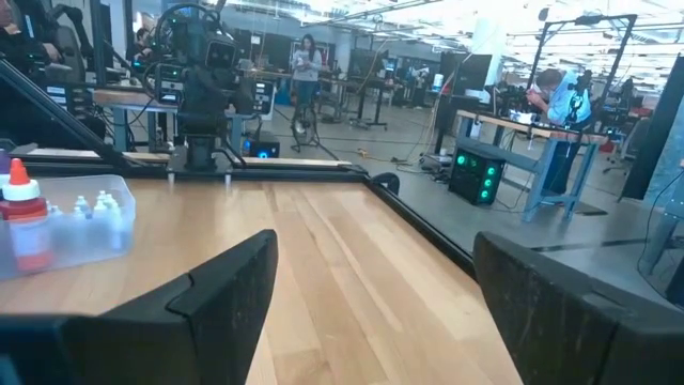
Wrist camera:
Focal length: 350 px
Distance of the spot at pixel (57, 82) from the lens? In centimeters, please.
170 cm.

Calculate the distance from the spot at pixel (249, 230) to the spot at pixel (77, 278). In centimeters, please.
About 22 cm, straight-line.

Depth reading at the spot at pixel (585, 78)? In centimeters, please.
The spot at pixel (585, 78) sits about 290 cm away.

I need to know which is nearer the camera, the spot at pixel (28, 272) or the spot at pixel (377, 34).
the spot at pixel (28, 272)

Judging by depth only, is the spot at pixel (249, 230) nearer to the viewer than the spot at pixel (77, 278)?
No

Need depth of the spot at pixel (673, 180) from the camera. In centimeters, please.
I'd estimate 335 cm.

